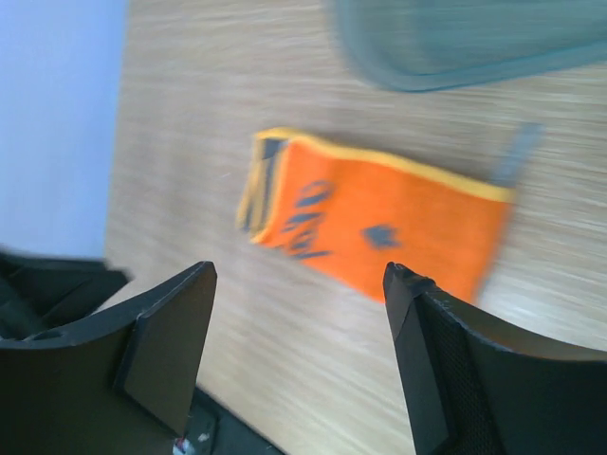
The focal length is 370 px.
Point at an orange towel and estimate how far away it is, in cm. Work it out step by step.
Position in the image: (379, 227)
Endpoints: (349, 284), (388, 154)
Size in the image = sqrt((388 - 349)^2 + (284 - 154)^2) = 136 px
Real size: about 12.9 cm
Depth = focal length * real size / size in the image = 370 * 12.9 / 136 = 35.1 cm
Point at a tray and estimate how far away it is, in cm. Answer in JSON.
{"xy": [456, 47], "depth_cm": 30.2}
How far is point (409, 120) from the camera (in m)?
0.33
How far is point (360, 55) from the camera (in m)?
0.35
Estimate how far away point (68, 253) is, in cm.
67.2
